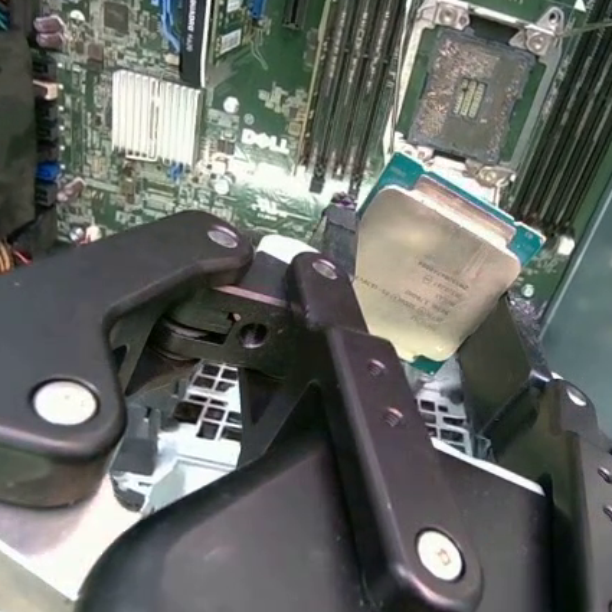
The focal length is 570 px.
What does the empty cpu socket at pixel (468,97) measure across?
4.8 cm or so.
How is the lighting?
The scene is brightly lit, with glare on some shiny metal surfaces.
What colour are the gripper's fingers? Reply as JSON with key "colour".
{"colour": "black"}
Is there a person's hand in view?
No, only a mechanical gripper.
